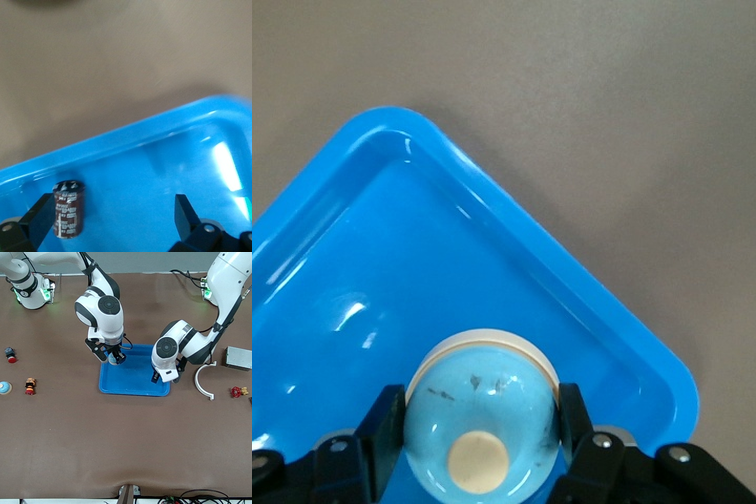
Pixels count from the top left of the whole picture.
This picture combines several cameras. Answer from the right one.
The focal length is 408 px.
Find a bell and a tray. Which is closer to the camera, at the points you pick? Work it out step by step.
Bell: pixel (479, 420), depth ≈ 13.0 cm
Tray: pixel (516, 253), depth ≈ 24.6 cm
Depths: 13.0 < 24.6
Closer to the camera: bell
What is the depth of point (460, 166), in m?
0.224
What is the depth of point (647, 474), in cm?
10.5
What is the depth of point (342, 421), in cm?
25.9
